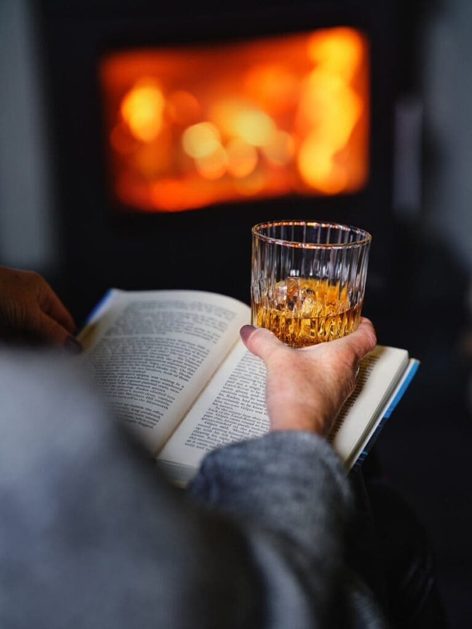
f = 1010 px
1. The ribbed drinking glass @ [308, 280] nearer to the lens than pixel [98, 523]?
No.
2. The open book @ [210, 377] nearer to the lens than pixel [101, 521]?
No.
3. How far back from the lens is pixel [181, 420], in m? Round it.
0.67m.
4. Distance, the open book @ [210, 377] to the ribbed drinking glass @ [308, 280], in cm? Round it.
10cm.
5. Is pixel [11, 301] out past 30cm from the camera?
Yes.
